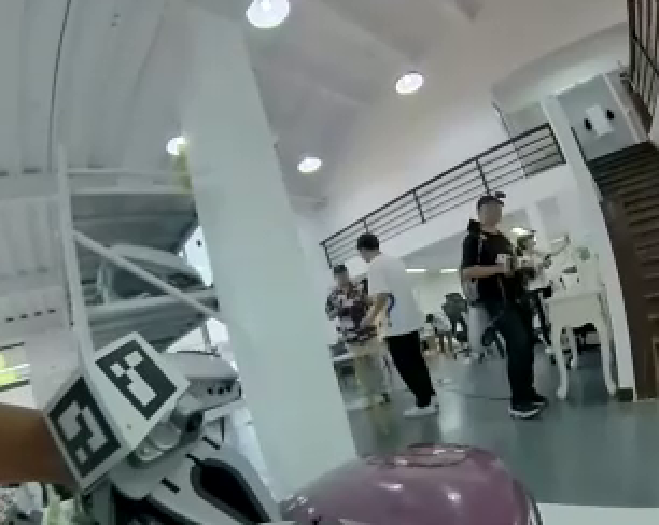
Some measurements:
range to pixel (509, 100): 624.9 centimetres
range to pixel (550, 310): 219.9 centimetres
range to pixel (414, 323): 284.4 centimetres
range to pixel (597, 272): 194.9 centimetres
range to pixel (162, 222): 141.0 centimetres
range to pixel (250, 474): 21.1 centimetres
